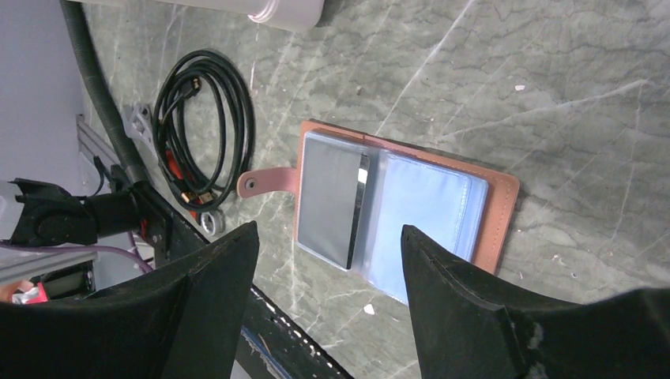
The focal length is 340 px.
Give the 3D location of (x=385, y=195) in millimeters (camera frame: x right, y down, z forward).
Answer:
(28, 5, 220)

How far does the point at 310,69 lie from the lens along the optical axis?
25.3cm

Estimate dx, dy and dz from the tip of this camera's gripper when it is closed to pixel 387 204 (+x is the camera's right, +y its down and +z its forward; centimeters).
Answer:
(3.5, -0.8, 7.1)

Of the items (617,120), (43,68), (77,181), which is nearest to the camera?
(617,120)

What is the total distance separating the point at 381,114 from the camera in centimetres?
22.2

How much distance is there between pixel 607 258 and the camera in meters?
0.158

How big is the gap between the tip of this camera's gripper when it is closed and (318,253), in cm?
12.2

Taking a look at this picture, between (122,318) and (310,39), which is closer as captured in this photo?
(122,318)

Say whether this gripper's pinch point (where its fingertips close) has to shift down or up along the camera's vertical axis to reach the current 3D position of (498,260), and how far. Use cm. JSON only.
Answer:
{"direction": "down", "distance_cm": 2.2}

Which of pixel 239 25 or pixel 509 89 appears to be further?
pixel 239 25

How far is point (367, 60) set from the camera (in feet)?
0.724

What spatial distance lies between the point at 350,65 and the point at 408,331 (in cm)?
18.8

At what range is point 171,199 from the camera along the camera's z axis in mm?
461

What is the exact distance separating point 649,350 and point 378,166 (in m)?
0.190

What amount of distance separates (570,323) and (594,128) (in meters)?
0.144

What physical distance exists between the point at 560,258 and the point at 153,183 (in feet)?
1.632

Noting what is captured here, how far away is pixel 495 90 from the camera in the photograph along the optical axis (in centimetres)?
17.5

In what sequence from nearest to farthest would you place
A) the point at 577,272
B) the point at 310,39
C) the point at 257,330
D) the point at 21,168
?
the point at 577,272 < the point at 310,39 < the point at 257,330 < the point at 21,168

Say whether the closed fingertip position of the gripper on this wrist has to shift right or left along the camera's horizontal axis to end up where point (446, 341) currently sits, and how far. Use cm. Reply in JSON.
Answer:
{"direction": "right", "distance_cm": 3.1}

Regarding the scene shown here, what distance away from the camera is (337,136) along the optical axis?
24.1 cm

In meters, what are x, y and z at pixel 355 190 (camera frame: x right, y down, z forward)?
(0.009, 0.002, 0.231)

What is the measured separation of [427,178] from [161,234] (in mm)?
417

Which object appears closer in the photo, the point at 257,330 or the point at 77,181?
the point at 257,330

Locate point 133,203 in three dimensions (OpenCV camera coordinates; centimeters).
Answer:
(-30.5, 2.3, 49.9)

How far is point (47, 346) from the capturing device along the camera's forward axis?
47 mm

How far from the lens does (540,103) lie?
0.164 meters

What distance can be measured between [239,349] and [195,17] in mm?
366
